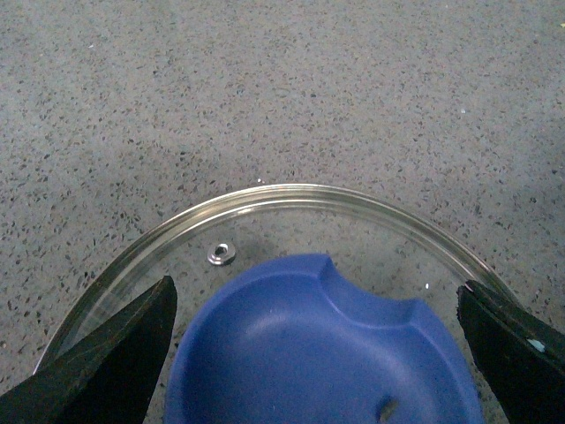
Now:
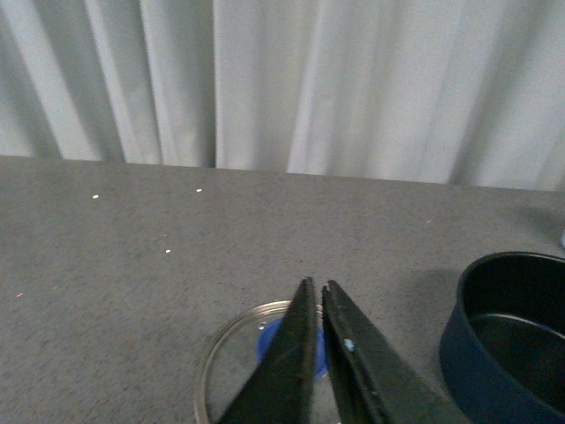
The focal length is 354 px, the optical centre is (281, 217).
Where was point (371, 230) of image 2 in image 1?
[453, 40]
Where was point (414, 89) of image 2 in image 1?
out of view
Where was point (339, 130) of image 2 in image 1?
out of view
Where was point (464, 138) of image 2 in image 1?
out of view
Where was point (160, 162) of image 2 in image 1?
out of view
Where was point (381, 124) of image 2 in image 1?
out of view
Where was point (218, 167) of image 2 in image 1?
out of view
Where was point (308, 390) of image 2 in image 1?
on the gripper
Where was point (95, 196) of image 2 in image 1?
out of view
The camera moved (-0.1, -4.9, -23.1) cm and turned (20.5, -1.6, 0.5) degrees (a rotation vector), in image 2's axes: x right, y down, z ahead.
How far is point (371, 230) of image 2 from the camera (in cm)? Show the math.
Match in image 1: (453, 40)
Lens distortion: small
With the camera's turn undone = (453, 40) rotated by (-20.5, 1.6, -0.5) degrees = (446, 177)
Parallax in x = 446 − 371 = 75 px
Pixels from centre = 446 − 281 = 165 px
Depth = (focal length × move right − pixels from centre × move ahead) ÷ parallax = (354 × (-0.1) − 165 × (-23.1)) ÷ 75 = (-35.4 − (-3811.5)) ÷ 75 = 3776.1 ÷ 75 = 50.3 cm
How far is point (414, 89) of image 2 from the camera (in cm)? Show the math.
Match in image 1: out of view, so can't triangulate
Depth by eye ≈ 51.9 cm
